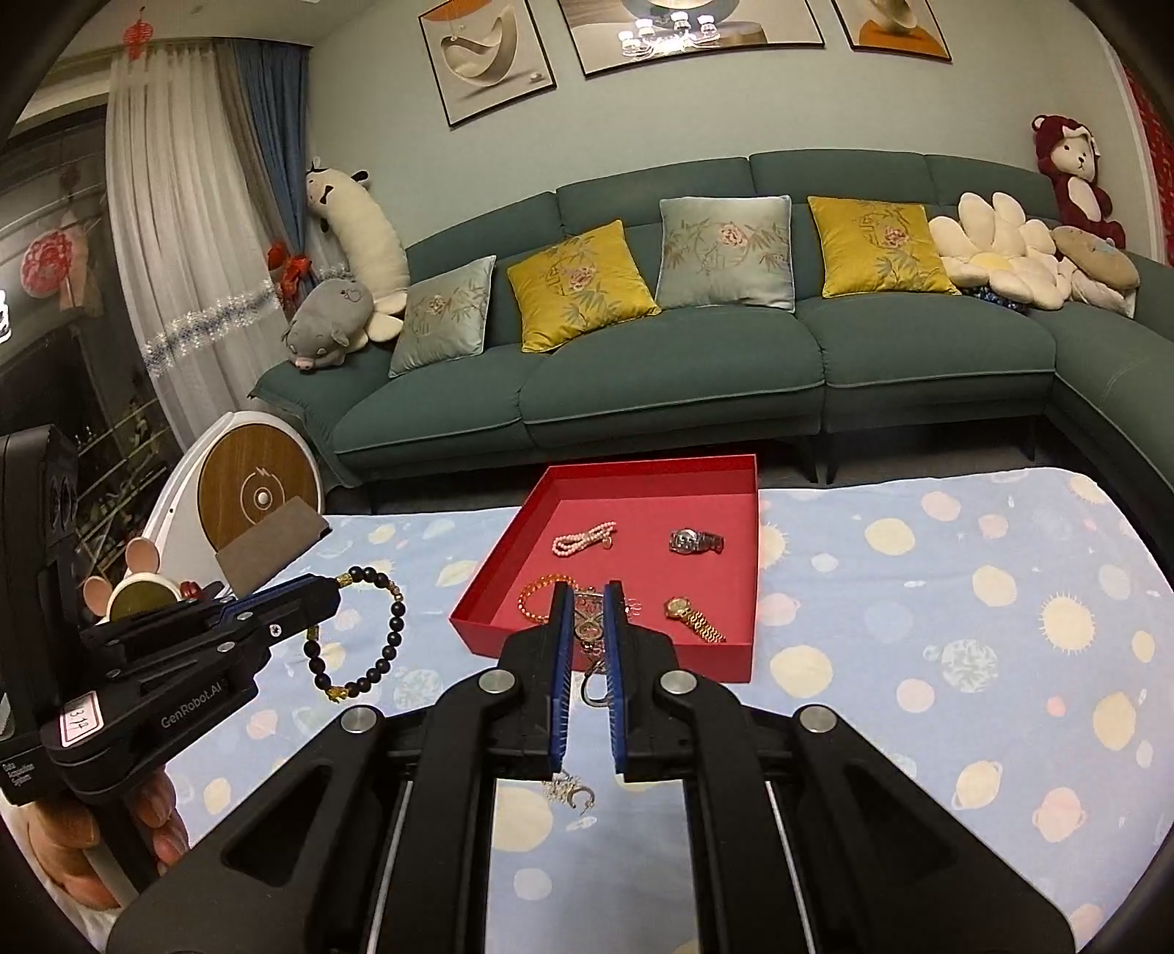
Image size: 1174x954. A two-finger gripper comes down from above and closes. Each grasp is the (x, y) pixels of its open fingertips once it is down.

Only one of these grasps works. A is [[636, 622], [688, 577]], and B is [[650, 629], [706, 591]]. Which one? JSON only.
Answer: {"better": "B", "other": "misses"}

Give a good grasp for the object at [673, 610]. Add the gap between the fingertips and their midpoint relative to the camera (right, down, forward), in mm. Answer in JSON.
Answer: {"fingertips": [[671, 638], [715, 605]], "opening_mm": 48, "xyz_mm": [85, 117, 344]}

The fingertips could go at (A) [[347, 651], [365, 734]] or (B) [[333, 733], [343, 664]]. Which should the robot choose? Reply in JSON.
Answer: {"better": "B", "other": "blocked"}

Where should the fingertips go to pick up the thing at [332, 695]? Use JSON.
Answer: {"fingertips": [[314, 717], [359, 668]]}

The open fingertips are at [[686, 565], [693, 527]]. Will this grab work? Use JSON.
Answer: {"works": true}

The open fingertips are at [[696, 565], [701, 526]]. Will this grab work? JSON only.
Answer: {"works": true}

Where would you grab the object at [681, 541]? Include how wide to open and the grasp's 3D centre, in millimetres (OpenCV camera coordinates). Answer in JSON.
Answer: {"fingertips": [[660, 548], [732, 538]], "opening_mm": 70, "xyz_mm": [104, 64, 420]}

